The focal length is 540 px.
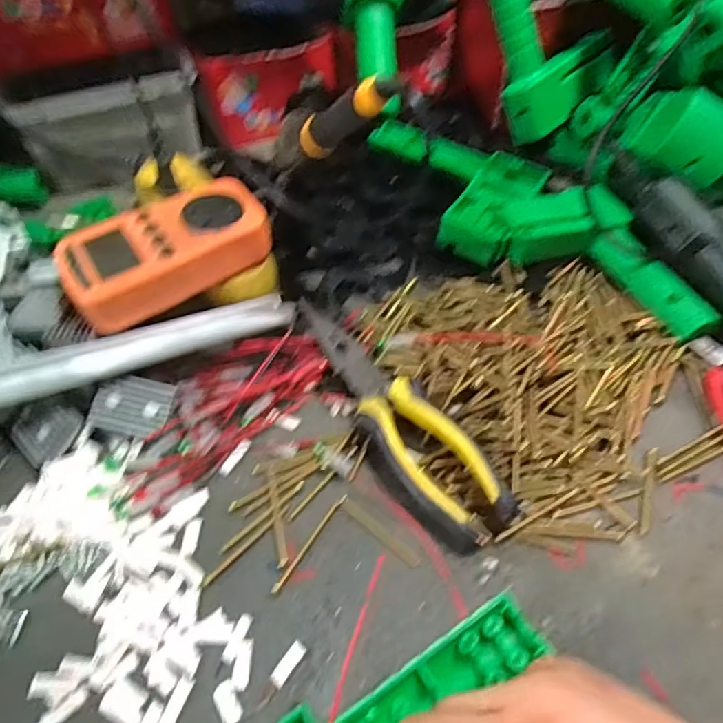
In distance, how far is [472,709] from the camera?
16.5cm

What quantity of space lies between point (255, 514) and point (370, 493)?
0.217 feet

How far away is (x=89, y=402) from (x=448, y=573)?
0.766 ft

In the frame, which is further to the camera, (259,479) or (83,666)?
(259,479)

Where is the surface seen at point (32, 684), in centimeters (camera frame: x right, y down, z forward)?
(-15.4, 15.1, 25.2)

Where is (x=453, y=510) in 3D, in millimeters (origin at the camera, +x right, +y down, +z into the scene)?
(49, 79, 285)

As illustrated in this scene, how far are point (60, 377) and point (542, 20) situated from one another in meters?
0.53

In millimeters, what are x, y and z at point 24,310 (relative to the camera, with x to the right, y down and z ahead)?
(-219, -33, 349)

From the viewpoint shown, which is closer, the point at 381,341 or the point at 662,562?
the point at 662,562

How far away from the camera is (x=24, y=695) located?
0.25 metres

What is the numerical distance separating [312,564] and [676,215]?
0.34 m

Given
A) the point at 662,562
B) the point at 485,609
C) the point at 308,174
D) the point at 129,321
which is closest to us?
the point at 485,609

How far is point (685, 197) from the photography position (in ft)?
1.27

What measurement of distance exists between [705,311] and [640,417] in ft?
0.30

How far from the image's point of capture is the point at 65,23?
1.539 ft

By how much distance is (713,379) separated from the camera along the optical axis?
34.3cm

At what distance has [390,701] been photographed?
0.23m

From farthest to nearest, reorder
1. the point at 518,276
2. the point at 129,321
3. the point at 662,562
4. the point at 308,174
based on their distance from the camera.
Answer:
the point at 308,174 > the point at 518,276 > the point at 129,321 > the point at 662,562

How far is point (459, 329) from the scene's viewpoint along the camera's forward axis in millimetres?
363

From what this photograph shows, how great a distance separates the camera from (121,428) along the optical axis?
1.083ft

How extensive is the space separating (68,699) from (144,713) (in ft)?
0.12

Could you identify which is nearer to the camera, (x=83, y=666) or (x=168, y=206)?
(x=83, y=666)

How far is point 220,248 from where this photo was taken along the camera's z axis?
34.7cm
